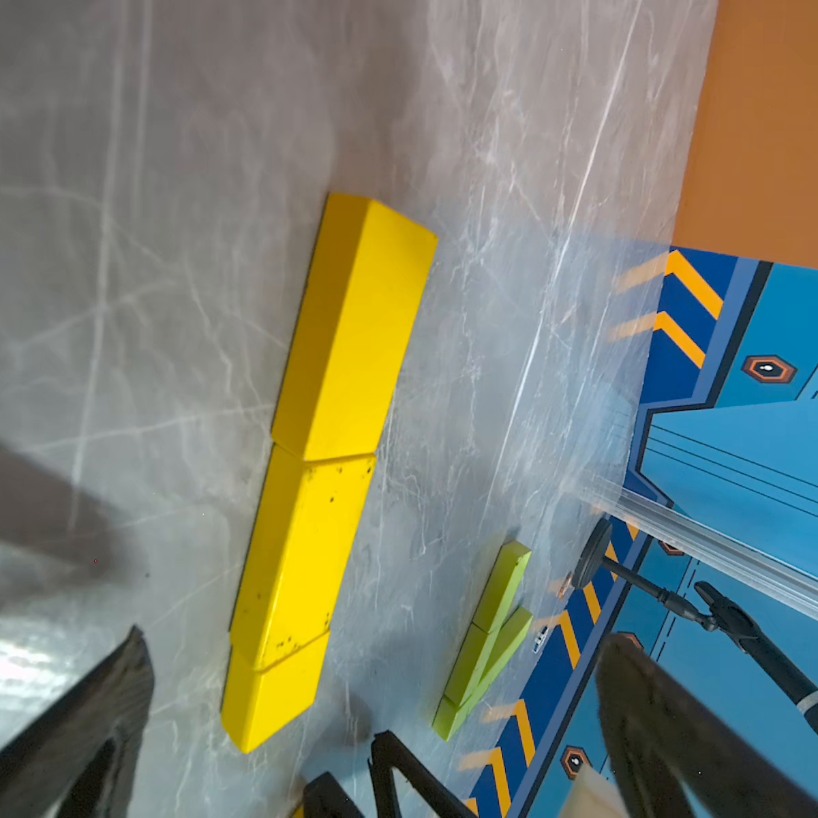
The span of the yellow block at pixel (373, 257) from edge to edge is 0.03 meters.
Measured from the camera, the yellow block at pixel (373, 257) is 0.11 meters away.
